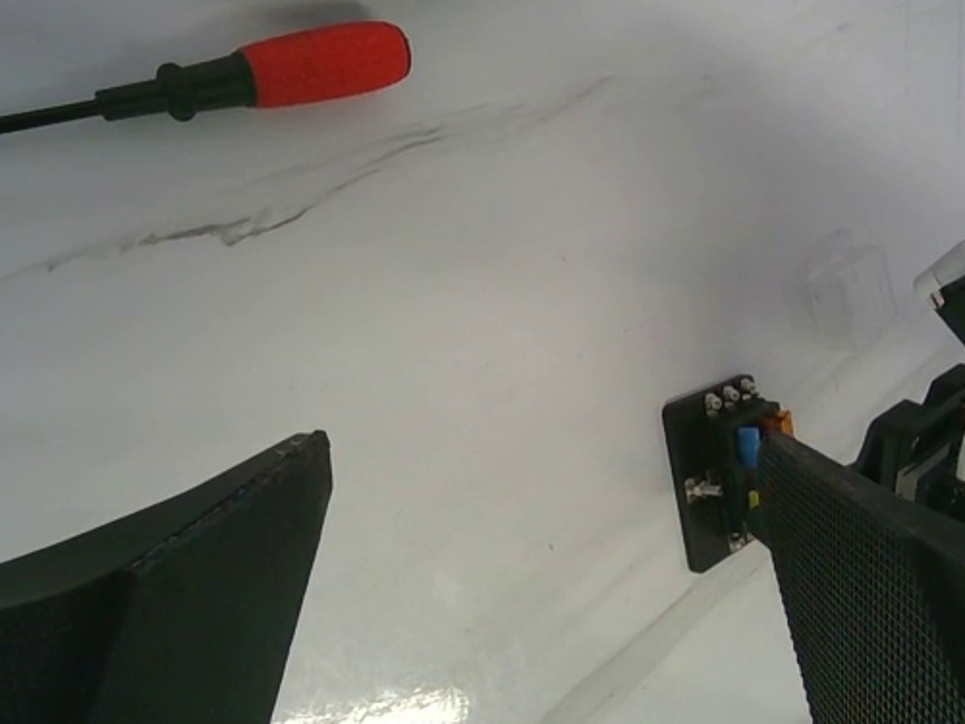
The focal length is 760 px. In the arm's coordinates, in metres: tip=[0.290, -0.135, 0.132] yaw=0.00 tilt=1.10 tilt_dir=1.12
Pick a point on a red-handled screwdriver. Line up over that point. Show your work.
Red-handled screwdriver: pixel (330, 62)
Where the gripper would land: (276, 421)
Error right in the image ≈ 0.009 m
Error up in the image ≈ 0.114 m
Image right, in the arm's axes = (cos(yaw), sin(yaw)) = (cos(0.00), sin(0.00)) = (1.000, 0.000)
Image up, in the arm's axes = (-sin(yaw), cos(yaw)) = (0.000, 1.000)
Move = error right × image right + error up × image up = 0.009 × (1.000, 0.000) + 0.114 × (0.000, 1.000) = (0.009, 0.114) m
Target = tip + move = (0.290, -0.135) + (0.009, 0.114) = (0.299, -0.021) m
Length of the move = √(0.009² + 0.114²) = 0.114 m
Already lined up (within 0.02 m)? 0.114 ≥ 0.02, so no
